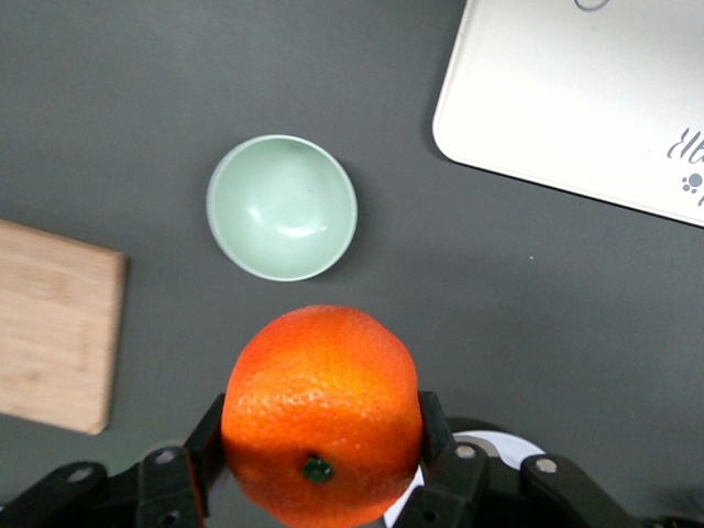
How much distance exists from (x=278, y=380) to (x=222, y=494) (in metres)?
0.536

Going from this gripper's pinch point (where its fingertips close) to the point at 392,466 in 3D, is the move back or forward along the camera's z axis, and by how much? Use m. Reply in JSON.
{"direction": "back", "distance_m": 0.041}

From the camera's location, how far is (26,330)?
0.480 metres

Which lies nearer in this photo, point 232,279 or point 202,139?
point 202,139

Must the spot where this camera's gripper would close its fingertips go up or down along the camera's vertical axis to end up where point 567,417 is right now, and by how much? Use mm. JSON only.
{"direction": "down", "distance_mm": 118}

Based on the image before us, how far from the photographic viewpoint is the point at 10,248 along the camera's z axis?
45.0 cm

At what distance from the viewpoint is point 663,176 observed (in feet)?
1.381

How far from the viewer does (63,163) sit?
43.6 centimetres

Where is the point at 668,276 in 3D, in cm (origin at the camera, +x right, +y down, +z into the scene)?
(33.7, 0.9, 45.5)

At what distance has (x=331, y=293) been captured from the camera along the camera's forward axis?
1.544 feet

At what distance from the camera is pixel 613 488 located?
0.542m

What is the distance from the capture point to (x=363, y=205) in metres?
0.440

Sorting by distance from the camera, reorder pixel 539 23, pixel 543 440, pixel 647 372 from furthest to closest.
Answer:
pixel 543 440 → pixel 647 372 → pixel 539 23

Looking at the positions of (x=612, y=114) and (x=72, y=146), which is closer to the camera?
(x=612, y=114)

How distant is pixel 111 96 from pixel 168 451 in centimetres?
41.7

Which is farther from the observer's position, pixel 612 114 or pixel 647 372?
pixel 647 372

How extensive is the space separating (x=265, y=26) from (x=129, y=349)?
384 mm

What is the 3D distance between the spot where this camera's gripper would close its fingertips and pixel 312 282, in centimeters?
30.9

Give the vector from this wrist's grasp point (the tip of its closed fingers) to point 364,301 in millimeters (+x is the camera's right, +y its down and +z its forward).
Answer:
(21, -25, 308)

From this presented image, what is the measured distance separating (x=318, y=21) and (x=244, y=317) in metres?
0.312

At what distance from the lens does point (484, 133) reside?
1.346 feet

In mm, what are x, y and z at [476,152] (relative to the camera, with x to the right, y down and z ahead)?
(119, -114, 415)

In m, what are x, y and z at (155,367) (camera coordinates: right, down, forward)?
(-0.238, 0.119, 0.506)

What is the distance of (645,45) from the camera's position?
1.267 ft

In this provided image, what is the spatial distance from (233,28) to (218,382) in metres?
0.382

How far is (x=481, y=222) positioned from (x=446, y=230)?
0.037 meters

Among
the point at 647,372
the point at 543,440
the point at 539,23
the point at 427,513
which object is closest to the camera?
the point at 427,513
